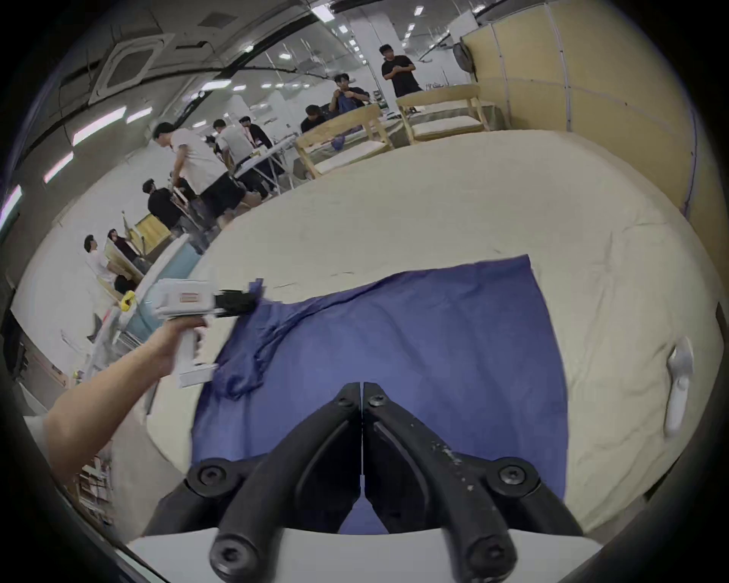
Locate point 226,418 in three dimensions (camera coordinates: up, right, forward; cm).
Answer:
(-22.0, -24.1, 28.1)

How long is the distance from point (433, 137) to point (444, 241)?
1.138m

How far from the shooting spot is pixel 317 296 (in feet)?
1.272

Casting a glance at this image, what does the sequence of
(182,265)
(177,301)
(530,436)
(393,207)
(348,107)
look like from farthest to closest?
1. (348,107)
2. (182,265)
3. (393,207)
4. (177,301)
5. (530,436)

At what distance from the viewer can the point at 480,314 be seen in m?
0.253

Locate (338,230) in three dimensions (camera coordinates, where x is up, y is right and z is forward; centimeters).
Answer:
(15.1, -6.3, 50.8)

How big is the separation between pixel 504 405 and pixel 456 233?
0.953 feet

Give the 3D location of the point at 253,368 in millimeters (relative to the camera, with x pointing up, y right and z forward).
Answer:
(-131, -189, 321)

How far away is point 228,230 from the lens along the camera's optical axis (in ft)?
3.287

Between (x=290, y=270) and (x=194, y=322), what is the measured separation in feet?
0.800

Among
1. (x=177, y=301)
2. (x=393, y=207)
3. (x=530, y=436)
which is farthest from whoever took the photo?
(x=393, y=207)

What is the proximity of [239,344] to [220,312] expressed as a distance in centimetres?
7.9

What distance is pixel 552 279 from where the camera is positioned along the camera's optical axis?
23.4cm

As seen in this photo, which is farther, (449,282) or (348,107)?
(348,107)

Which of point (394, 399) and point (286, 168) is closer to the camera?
point (394, 399)

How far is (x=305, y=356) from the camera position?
12.44 inches

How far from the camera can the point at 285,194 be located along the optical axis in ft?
3.138

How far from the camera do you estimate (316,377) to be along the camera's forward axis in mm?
284

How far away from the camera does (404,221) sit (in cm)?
43.3

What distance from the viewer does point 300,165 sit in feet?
5.911

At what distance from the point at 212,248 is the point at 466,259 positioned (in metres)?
1.150

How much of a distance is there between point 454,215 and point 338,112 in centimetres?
305.7
